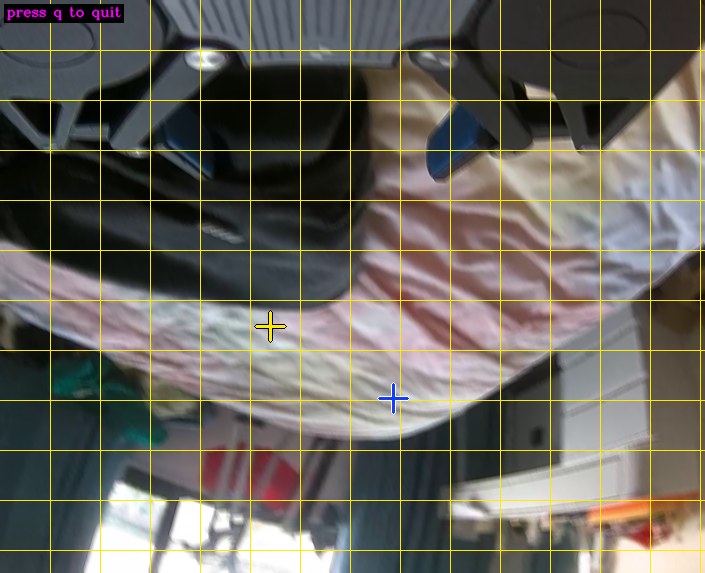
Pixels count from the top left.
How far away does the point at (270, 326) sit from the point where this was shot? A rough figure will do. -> The camera is 0.5 metres from the point at (270, 326).
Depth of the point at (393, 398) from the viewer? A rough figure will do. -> I'd say 0.6 metres.
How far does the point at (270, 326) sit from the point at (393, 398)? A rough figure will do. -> It comes to 0.2 metres.
